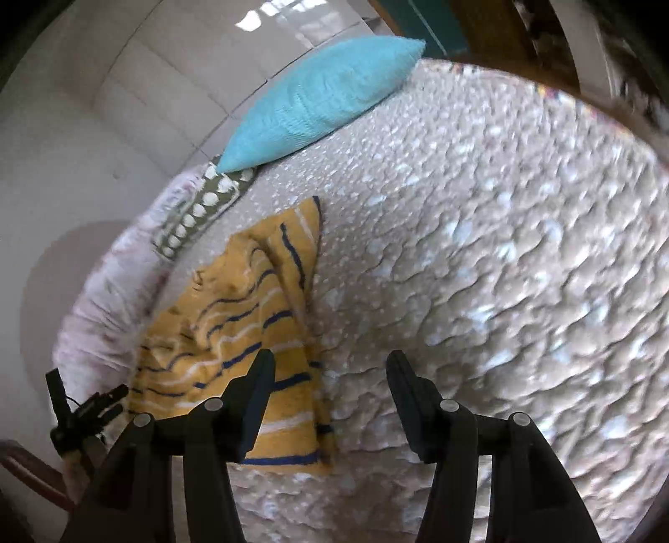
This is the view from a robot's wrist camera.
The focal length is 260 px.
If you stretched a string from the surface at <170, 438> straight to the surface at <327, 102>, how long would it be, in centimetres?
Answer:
43.9 centimetres.
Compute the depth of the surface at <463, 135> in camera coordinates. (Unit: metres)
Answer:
0.184 metres.
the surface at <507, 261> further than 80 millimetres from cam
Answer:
Yes.
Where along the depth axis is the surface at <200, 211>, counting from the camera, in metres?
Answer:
0.542 metres.
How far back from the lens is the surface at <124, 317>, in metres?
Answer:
0.570 metres.
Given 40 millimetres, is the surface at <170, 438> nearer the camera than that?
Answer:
No.
